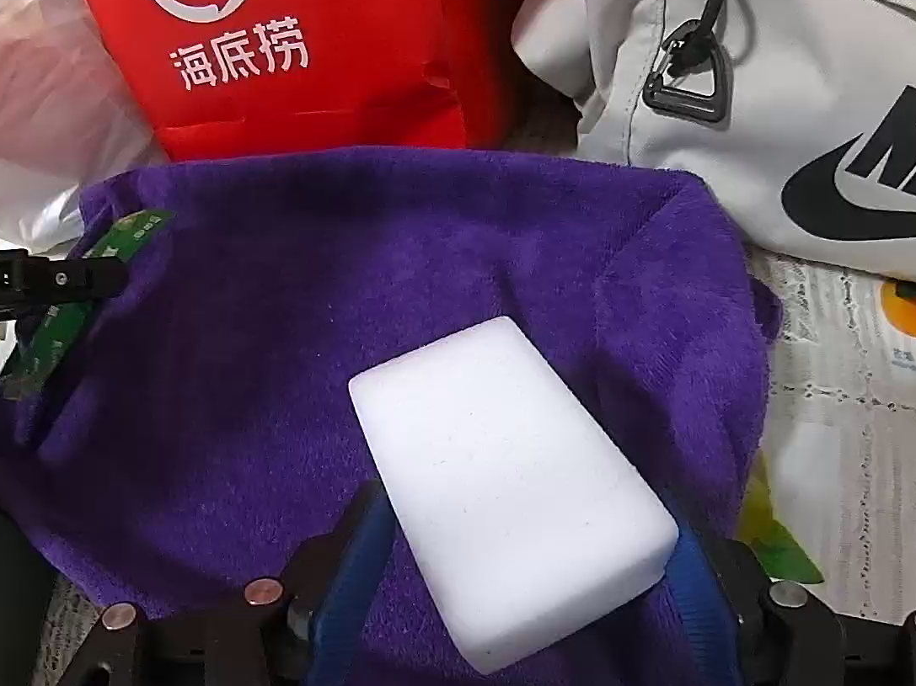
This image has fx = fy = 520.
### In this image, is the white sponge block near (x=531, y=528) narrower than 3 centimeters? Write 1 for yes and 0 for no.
0

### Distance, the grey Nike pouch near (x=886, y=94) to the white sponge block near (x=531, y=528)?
about 183 millimeters

